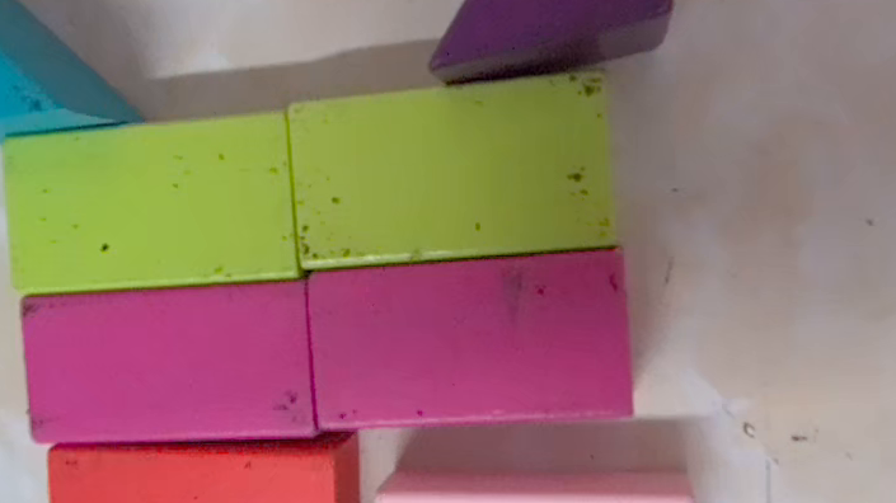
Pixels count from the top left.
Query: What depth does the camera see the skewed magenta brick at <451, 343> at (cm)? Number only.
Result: 16.0
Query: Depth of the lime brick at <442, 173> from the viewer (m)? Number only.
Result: 0.158
